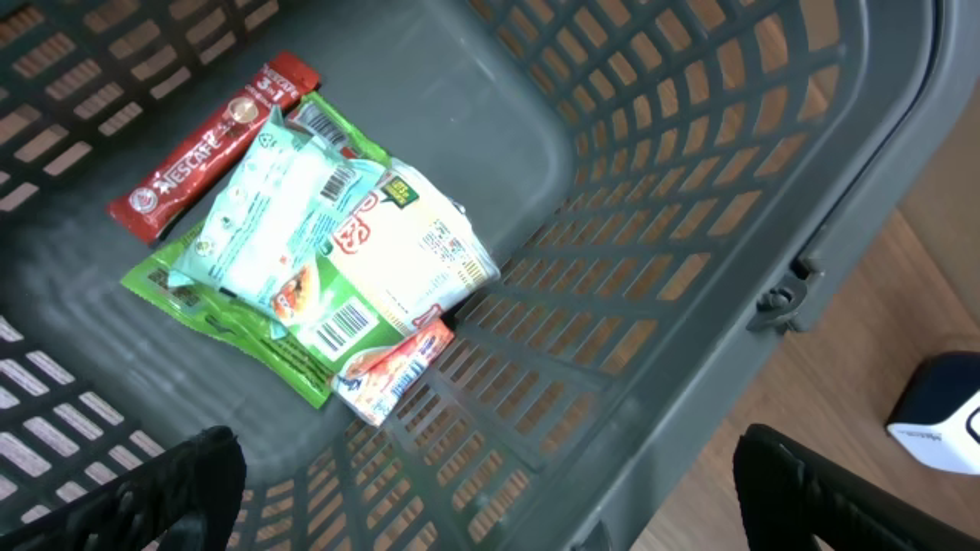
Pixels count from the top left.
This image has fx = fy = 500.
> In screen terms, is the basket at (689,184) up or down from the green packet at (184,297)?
Up
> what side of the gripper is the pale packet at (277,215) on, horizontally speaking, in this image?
Left
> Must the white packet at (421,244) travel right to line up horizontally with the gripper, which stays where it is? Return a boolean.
True
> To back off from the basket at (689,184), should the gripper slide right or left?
Left
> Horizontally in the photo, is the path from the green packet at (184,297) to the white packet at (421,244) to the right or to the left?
Right
